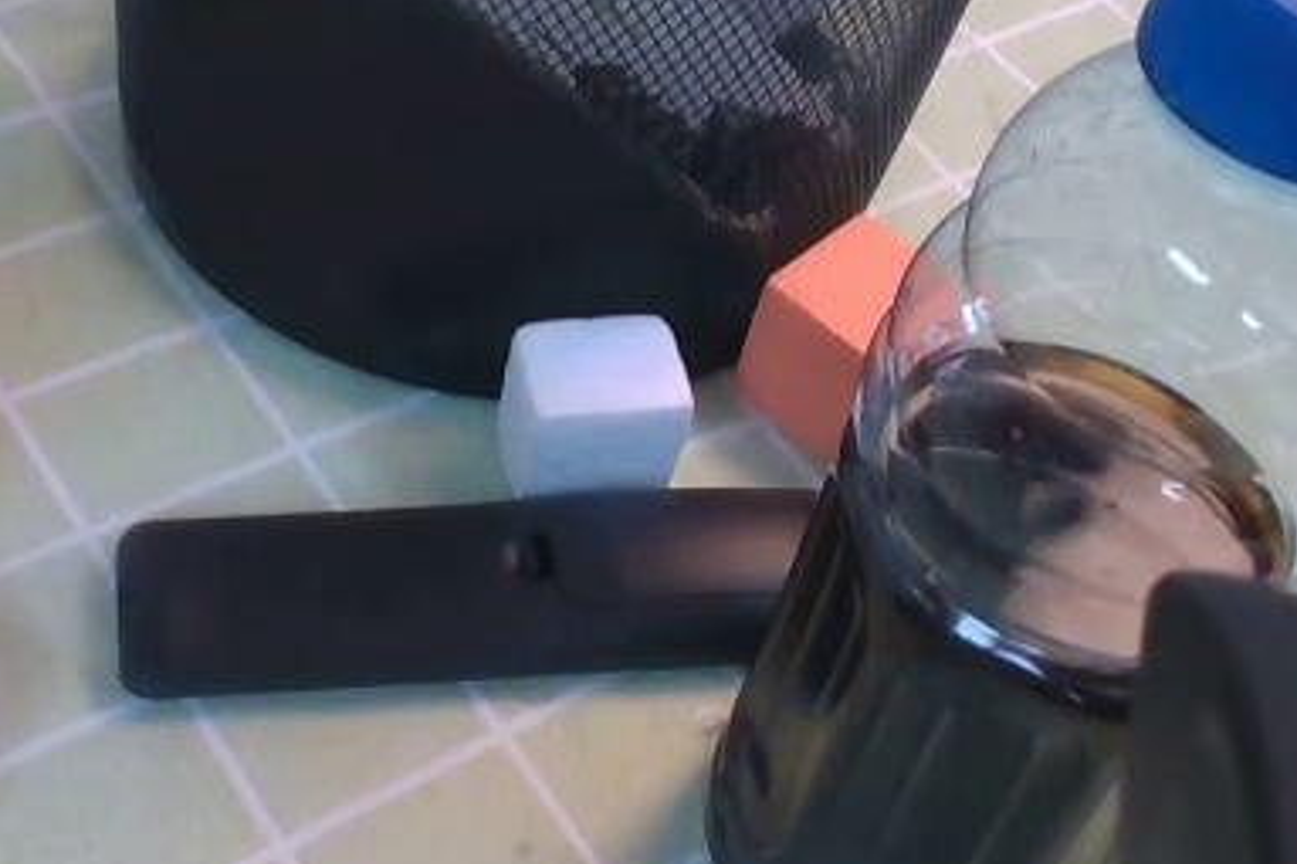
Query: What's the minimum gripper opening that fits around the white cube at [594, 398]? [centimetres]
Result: 4.0 centimetres
